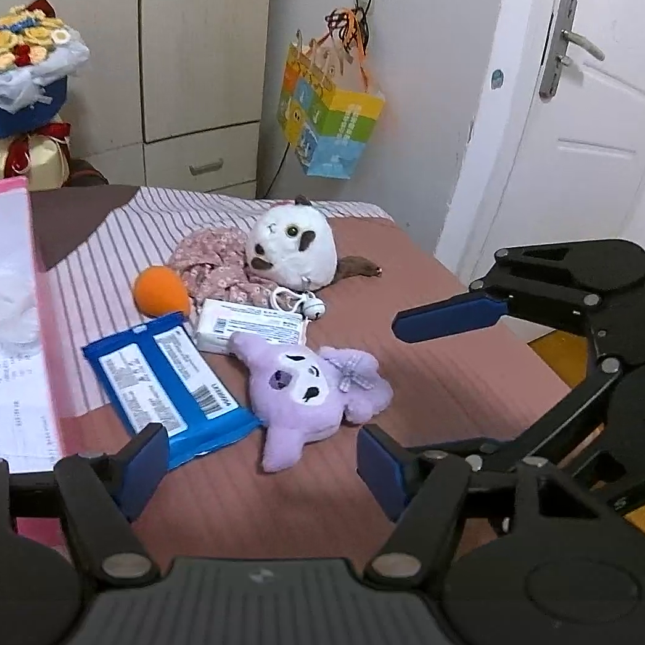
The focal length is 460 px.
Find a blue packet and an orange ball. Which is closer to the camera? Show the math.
Blue packet: at (167, 384), depth ≈ 30.2 cm
Orange ball: at (160, 290), depth ≈ 35.8 cm
Comparison: 30.2 < 35.8
Answer: blue packet
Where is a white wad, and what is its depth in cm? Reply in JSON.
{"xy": [4, 307], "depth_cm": 30.8}
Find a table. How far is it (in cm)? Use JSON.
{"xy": [469, 377], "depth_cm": 35.7}
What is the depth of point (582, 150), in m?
0.788
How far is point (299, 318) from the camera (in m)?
0.361
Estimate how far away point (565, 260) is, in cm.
17.4
